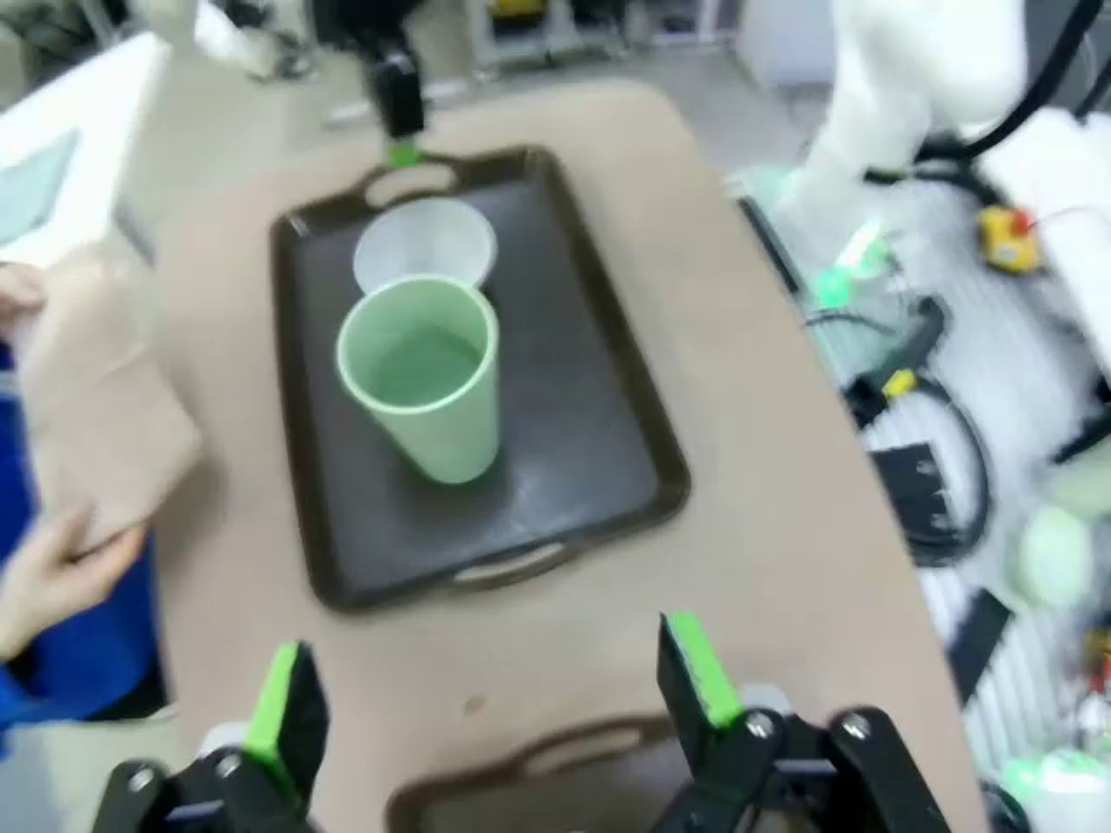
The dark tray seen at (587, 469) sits 477 millimeters from the camera.
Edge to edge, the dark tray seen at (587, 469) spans 285 millimeters.
